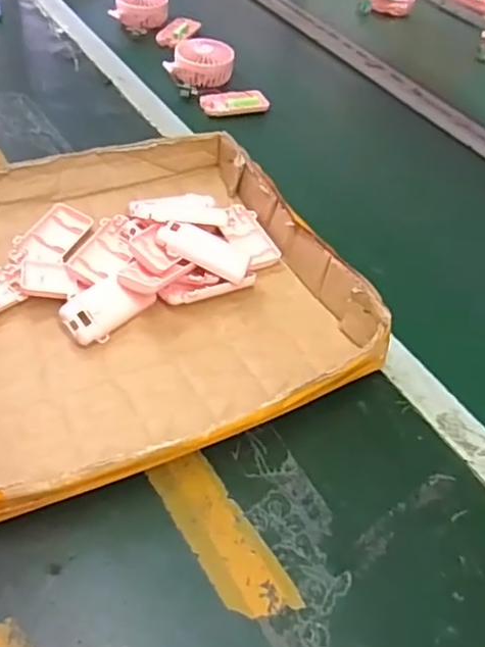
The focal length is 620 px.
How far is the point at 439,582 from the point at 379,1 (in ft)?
3.425

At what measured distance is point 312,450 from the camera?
0.523 meters

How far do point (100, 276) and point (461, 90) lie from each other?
2.946 feet

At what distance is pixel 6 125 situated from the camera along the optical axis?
0.770 m

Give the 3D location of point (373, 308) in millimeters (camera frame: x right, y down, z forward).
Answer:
(113, -13, 548)

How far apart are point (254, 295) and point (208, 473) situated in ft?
0.664

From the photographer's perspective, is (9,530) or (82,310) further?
(82,310)

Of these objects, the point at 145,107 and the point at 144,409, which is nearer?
the point at 144,409

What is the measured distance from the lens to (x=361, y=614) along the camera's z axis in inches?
17.34

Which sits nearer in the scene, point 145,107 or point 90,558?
point 90,558

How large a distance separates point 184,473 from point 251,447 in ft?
0.201

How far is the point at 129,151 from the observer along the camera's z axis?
0.689 meters

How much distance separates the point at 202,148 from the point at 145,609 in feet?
1.590

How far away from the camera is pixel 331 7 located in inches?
56.09

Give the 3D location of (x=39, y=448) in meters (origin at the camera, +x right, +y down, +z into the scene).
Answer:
(-0.159, 0.097, 0.479)

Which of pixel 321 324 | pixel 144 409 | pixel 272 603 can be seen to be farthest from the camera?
pixel 321 324

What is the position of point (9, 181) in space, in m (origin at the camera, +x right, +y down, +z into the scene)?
(-0.245, -0.149, 0.641)

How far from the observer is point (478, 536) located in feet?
1.610

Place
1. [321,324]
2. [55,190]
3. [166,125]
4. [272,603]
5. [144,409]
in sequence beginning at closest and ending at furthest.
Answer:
[272,603]
[144,409]
[321,324]
[55,190]
[166,125]

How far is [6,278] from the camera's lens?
22.96 inches

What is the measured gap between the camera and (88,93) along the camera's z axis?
0.847 metres

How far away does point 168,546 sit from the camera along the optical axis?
1.484 ft

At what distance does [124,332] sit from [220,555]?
220 mm
